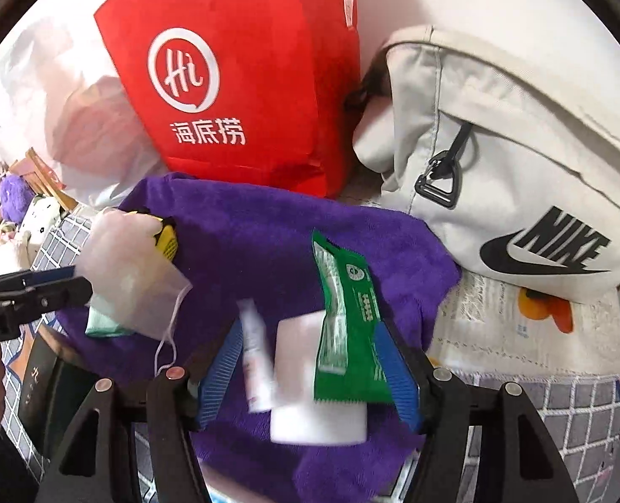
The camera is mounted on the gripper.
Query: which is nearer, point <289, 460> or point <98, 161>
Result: point <289, 460>
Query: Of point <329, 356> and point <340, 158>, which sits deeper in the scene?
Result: point <340, 158>
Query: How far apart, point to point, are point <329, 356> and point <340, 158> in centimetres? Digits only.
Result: 17.3
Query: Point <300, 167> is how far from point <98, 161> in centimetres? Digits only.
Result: 26.4
